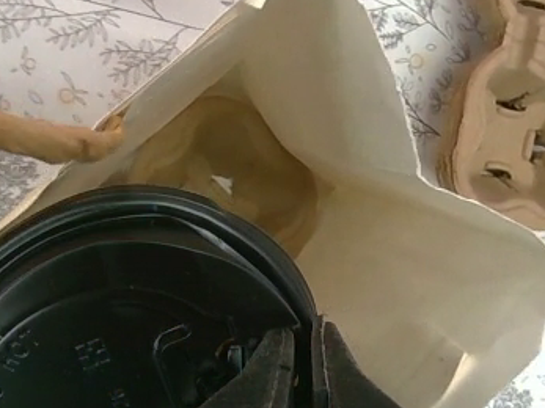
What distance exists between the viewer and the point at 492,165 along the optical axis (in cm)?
40.1

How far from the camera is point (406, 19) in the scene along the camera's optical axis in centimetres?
40.9

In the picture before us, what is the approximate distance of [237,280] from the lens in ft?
0.44

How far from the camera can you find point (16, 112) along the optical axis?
1.242ft

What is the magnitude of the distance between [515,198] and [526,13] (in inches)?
4.30

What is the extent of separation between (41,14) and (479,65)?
0.837 ft

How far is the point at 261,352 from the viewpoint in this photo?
0.389ft

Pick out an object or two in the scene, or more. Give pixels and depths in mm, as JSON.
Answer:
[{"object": "round black lid", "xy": [106, 336], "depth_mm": 132}]

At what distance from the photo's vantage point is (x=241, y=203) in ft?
1.28

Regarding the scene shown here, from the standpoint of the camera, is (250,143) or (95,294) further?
(250,143)

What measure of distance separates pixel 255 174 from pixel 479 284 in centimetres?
23.3

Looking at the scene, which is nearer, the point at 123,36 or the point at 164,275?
the point at 164,275

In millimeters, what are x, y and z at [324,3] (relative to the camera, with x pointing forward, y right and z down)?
(143, 12, -45)

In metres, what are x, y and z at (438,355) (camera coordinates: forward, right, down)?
(0.169, 0.047, 0.043)

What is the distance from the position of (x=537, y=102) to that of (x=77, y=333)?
0.35m

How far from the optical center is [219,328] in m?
0.14

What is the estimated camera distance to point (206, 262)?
133mm

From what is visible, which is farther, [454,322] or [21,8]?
[21,8]
